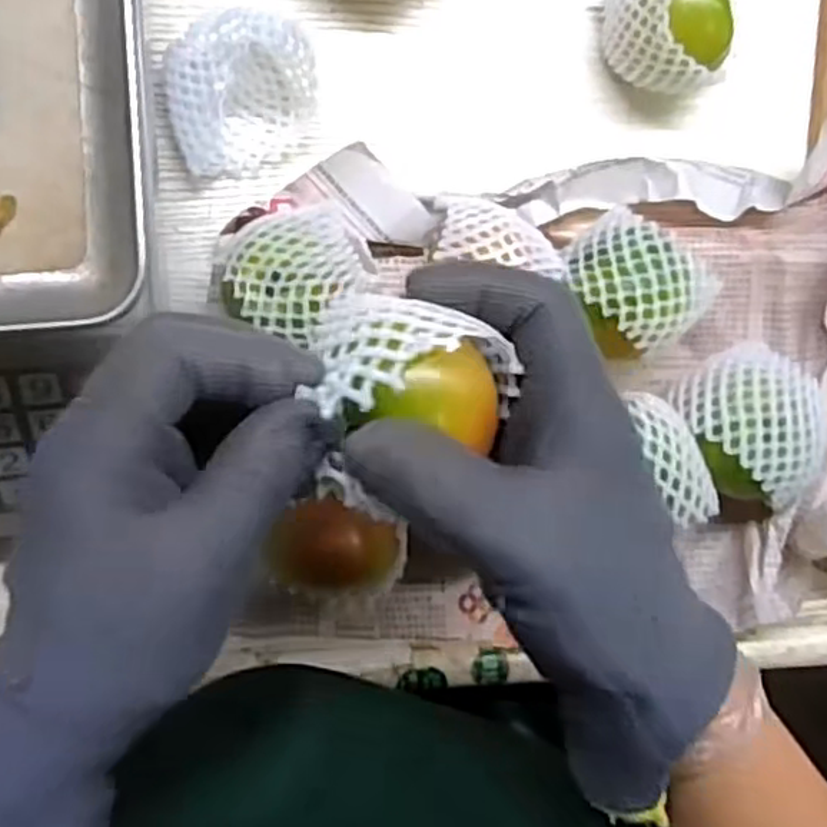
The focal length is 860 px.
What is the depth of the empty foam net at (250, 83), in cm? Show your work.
Opposite edges: (240, 6), (240, 179)
Actual size ≈ 8.0 cm
Size in the image = 179 − 6 = 173 px
Depth = focal length × actual size / size in the image = 860 × 8.0 / 173 = 39.8 cm
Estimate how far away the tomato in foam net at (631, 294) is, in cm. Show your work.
Opposite edges: (582, 232), (678, 340)
Actual size ≈ 6.5 cm
Size in the image = √((678 − 582)² + (340 − 232)²) = 144 px
Depth = focal length × actual size / size in the image = 860 × 6.5 / 144 = 38.8 cm
